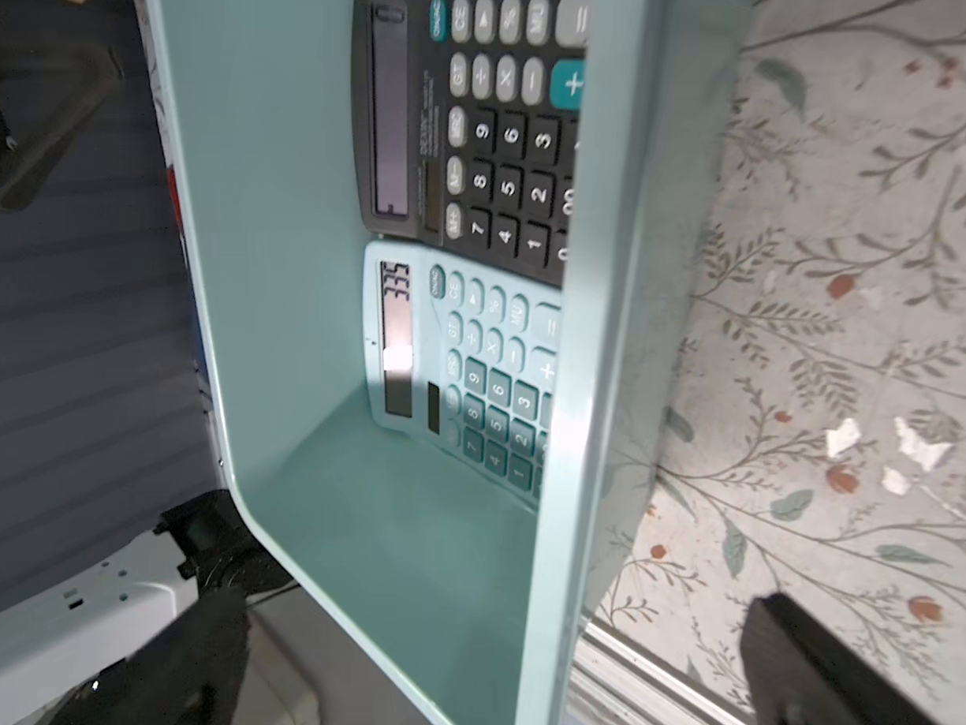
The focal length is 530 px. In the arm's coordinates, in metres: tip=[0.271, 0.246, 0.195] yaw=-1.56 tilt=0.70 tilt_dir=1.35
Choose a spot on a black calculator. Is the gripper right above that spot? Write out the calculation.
Black calculator: at (468, 82)
Spot straight below the gripper: (773, 333)
Gap right in the image ≈ -0.126 m
Gap up in the image ≈ 0.098 m
Image right, in the arm's axes = (cos(yaw), sin(yaw)) = (cos(-1.56), sin(-1.56)) = (0.011, -1.000)
Image up, in the arm's axes = (-sin(yaw), cos(yaw)) = (1.000, 0.011)
Move = gap right * image right + gap up * image up = -0.126 * (0.011, -1.000) + 0.098 * (1.000, 0.011) = (0.097, 0.127) m
Target = tip + move = (0.271, 0.246) + (0.097, 0.127) = (0.368, 0.373) m
Distance to move = sqrt(0.097^2 + 0.127^2) = 0.160 m
Lined up (within 0.02 m)? 0.160 >= 0.02, so no
